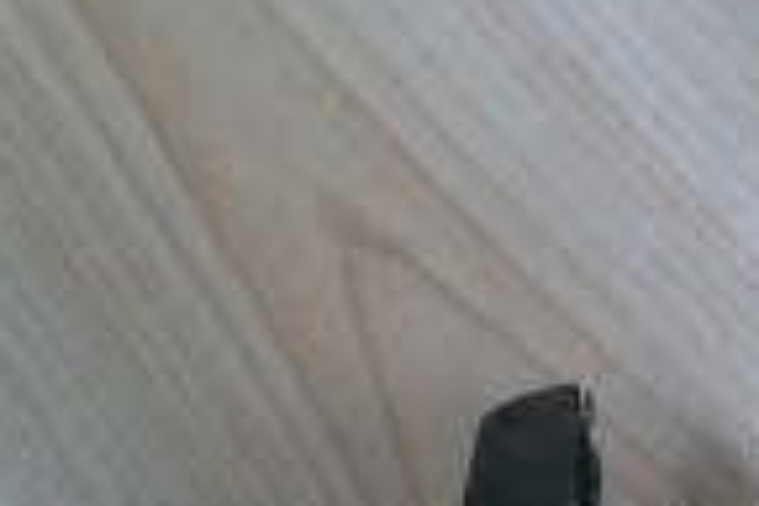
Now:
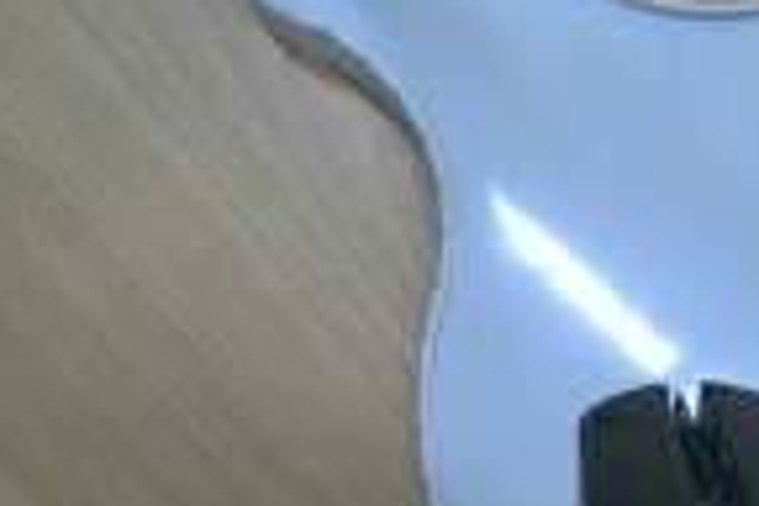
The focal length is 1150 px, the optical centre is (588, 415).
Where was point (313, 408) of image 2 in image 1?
out of view
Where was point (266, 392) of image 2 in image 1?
out of view
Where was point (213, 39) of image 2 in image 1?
out of view
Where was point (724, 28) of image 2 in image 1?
out of view
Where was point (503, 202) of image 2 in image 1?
out of view
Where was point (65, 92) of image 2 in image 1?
out of view
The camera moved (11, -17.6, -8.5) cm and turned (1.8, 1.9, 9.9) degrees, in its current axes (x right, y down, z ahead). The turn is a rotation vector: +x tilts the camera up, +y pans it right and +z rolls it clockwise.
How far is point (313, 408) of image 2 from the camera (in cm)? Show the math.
Same point in image 1: out of view, so can't triangulate
Estimated depth ≈ 23.7 cm
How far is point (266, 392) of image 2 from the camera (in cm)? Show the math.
Same point in image 1: out of view, so can't triangulate
Estimated depth ≈ 23.7 cm
